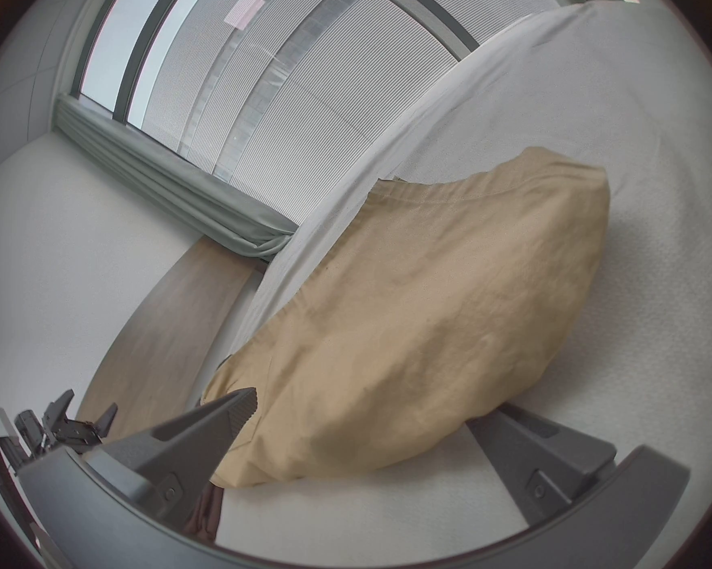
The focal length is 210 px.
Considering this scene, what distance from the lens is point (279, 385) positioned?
177 millimetres

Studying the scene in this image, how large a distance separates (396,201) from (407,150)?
19.2cm

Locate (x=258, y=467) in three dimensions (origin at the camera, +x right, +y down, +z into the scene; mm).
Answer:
(-74, 140, 119)

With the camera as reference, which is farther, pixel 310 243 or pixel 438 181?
pixel 310 243

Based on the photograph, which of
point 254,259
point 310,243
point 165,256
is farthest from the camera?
point 254,259

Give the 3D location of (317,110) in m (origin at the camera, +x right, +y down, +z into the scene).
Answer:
(-0.188, -0.867, 0.850)

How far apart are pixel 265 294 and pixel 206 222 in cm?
71.3

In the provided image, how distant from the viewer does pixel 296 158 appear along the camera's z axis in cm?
100.3

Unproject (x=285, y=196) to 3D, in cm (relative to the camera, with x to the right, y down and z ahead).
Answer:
(-41.4, -51.9, 113.8)

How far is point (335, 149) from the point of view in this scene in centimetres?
97.8

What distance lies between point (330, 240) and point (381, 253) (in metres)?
0.214

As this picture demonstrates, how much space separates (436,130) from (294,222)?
3.534 feet

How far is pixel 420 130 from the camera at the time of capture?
1.100ft

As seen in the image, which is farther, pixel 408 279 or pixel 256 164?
pixel 256 164

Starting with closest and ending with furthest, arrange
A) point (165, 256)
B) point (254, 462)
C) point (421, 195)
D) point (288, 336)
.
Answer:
point (254, 462) → point (421, 195) → point (288, 336) → point (165, 256)

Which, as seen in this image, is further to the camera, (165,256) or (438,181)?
(165,256)

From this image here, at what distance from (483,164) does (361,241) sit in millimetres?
141

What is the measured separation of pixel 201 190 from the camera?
92.7 centimetres

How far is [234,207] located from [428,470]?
50.46 inches

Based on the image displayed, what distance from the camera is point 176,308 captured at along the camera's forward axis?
30.91 inches

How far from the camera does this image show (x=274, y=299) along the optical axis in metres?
0.498

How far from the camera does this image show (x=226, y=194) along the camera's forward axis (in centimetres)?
99.1

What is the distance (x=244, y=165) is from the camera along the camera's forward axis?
1.013 meters
